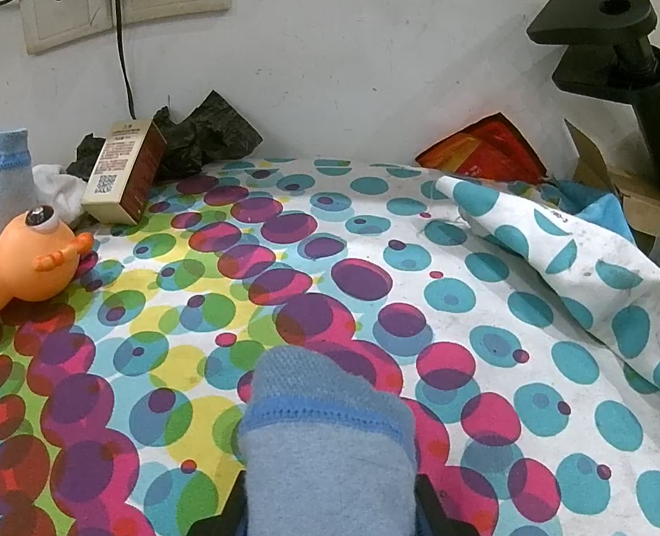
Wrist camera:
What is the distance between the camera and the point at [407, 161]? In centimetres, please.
I'd say 31.1 centimetres.
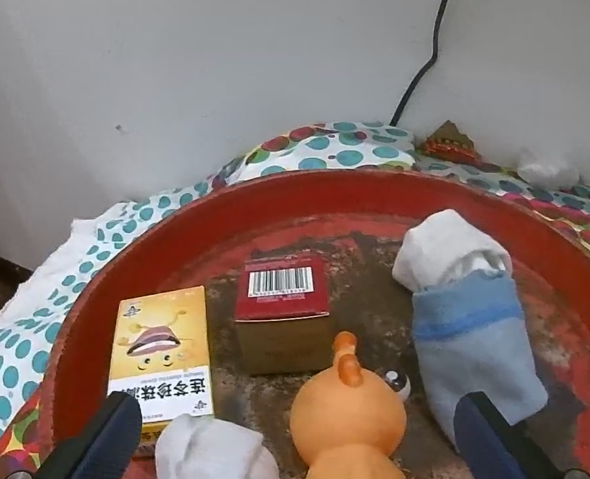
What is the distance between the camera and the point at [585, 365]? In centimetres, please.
I'd say 18.5 centimetres.
